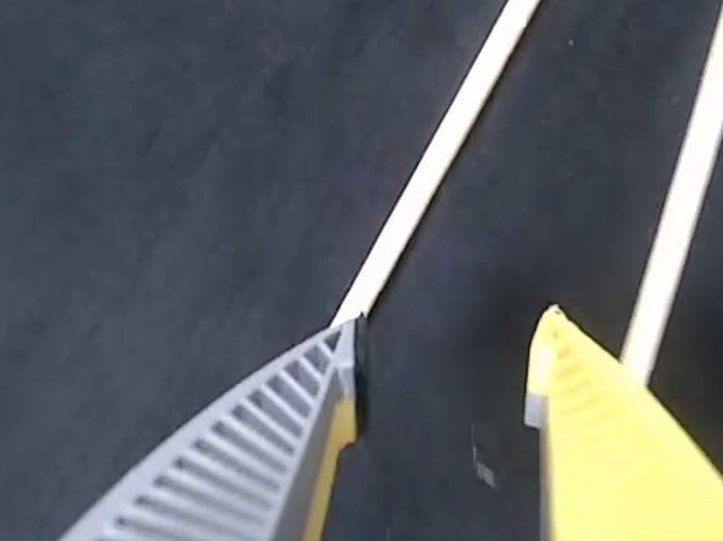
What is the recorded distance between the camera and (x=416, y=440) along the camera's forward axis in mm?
162

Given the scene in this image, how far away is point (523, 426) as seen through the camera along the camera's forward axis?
0.518 feet

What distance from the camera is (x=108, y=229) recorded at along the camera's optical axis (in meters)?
0.175

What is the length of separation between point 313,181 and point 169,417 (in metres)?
0.061

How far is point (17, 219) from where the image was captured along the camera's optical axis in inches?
7.06

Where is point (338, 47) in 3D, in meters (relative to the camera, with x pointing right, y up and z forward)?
(-0.005, 0.050, 0.166)

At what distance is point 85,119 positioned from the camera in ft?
0.579

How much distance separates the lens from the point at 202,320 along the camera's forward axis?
171mm

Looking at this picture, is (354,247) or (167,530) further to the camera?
(354,247)

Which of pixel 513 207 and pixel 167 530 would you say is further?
pixel 513 207

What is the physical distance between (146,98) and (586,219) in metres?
0.102

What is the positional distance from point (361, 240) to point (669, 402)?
0.072m

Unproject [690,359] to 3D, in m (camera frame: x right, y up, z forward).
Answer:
(0.067, -0.018, 0.152)

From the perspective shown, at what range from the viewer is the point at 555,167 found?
0.515 feet

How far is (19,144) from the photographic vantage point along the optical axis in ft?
0.588

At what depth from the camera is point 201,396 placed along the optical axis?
17.1cm

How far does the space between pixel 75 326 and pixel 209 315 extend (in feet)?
0.104

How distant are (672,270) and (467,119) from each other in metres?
0.053

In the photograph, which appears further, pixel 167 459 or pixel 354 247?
pixel 354 247

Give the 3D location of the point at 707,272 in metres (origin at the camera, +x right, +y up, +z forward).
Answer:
(0.071, 0.000, 0.152)

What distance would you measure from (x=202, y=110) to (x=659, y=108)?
100 mm
